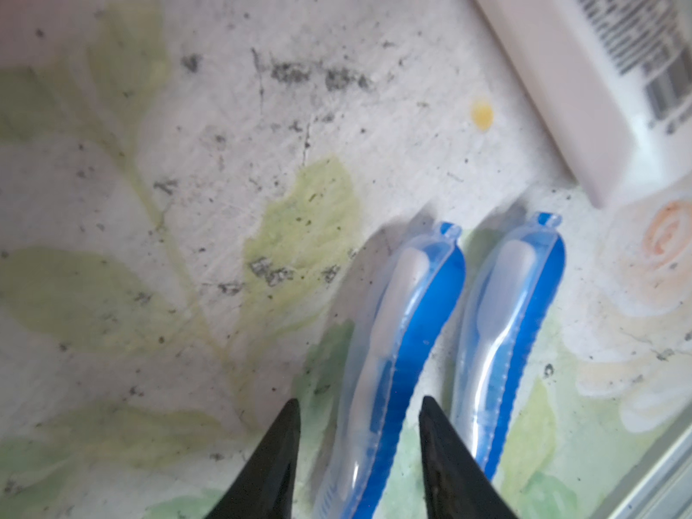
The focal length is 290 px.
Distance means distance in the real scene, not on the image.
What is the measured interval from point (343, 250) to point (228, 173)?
3.8cm

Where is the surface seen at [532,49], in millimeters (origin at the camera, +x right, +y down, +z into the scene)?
(49, -52, 72)

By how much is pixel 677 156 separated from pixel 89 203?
0.155 meters

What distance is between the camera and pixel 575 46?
6.6cm

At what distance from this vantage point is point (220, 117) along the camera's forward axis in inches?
3.08

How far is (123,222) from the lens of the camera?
80 mm

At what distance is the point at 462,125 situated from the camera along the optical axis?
88mm

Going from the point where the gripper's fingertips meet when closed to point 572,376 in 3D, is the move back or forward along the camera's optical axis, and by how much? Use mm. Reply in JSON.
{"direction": "forward", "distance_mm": 20}

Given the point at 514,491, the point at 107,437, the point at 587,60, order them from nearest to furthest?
the point at 587,60
the point at 107,437
the point at 514,491

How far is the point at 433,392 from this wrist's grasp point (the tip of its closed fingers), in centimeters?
2.9

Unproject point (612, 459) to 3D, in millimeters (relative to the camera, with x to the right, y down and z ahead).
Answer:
(126, 88, 132)

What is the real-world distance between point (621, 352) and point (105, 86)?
0.198m

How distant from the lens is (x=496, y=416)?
0.097m

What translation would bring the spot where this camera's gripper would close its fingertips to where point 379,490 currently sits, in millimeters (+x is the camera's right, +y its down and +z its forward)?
(5, 23, 0)

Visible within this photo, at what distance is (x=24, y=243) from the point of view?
78 millimetres

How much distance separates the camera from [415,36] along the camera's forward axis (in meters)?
0.081

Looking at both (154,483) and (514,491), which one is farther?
(514,491)

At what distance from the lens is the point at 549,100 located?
7.7 centimetres

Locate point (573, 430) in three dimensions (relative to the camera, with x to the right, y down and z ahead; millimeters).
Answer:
(100, 70, 123)

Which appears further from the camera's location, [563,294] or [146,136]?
[563,294]

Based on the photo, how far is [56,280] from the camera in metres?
0.081

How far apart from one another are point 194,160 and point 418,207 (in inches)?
2.55

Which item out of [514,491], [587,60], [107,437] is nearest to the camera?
[587,60]

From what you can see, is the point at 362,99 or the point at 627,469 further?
the point at 627,469

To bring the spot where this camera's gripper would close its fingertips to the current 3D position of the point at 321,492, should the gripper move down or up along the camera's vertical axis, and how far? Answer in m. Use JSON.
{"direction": "down", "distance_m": 0.031}

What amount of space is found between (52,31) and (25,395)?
8.8cm
